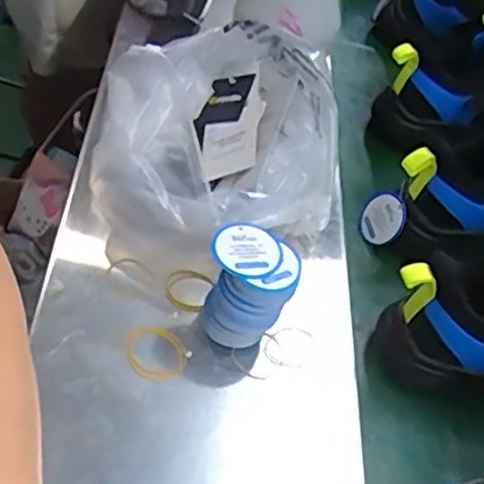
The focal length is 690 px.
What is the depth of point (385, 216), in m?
0.630
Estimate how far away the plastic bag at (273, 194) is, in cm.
57.9
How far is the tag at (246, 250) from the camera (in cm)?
48.7
